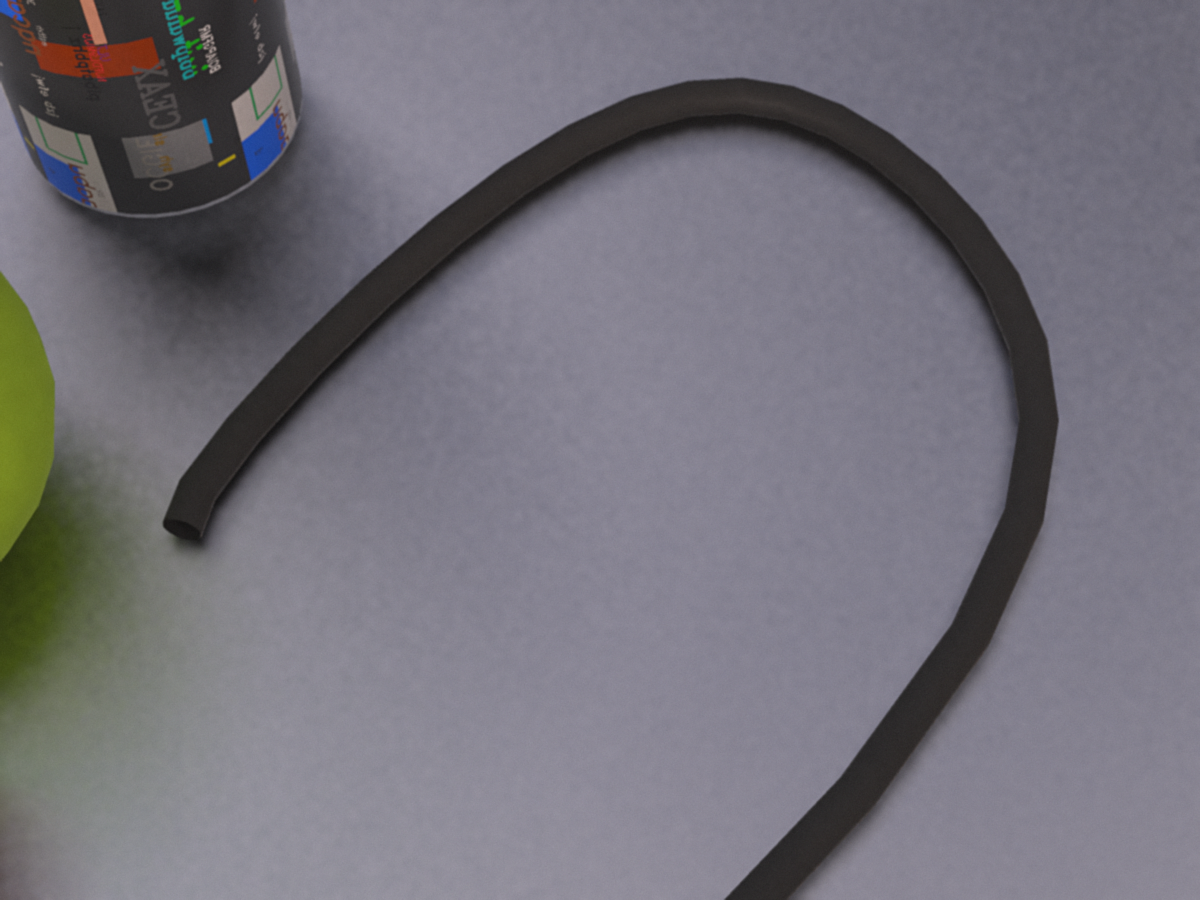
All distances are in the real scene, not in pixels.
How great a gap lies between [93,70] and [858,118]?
0.139 metres

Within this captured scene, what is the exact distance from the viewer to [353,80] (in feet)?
1.283

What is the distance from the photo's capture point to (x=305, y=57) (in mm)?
394

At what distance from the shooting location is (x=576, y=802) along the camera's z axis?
0.314m

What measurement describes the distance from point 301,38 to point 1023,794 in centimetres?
20.2

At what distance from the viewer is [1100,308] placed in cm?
36.1

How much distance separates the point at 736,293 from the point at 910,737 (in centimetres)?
9.2

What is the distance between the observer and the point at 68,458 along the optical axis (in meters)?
0.347

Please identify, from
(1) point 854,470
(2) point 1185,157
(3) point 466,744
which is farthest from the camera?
(2) point 1185,157

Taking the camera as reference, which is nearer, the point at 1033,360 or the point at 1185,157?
the point at 1033,360

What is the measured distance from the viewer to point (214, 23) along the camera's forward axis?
1.106ft

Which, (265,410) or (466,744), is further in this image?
(265,410)

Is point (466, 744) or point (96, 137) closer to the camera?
point (466, 744)

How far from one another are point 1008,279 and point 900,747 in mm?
92

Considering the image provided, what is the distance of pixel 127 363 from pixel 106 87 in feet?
0.162

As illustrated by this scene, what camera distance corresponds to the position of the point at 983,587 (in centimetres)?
32.5

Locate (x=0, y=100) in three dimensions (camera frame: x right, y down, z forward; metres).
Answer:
(-0.116, -0.068, 0.390)

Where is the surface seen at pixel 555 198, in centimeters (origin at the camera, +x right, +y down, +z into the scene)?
(-0.8, -4.7, 37.5)

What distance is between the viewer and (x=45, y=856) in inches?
12.22

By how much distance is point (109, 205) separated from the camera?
367 millimetres

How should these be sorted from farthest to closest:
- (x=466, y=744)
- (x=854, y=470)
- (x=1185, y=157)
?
(x=1185, y=157) > (x=854, y=470) > (x=466, y=744)

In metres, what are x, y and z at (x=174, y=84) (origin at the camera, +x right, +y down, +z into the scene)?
(-0.072, -0.062, 0.342)

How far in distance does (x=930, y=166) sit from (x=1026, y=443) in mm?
61
